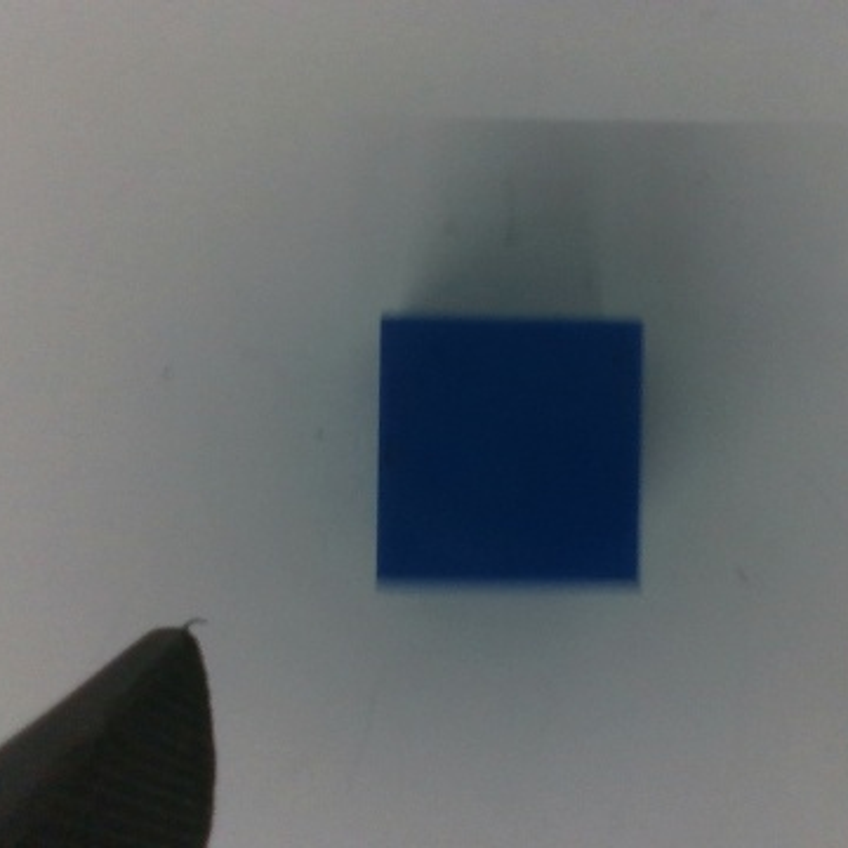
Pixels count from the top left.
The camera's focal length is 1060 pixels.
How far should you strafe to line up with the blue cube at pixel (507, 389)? left by 0.3 cm
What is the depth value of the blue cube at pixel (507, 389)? about 20.6 cm
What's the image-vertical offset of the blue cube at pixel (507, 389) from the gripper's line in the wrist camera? up by 0.1 cm
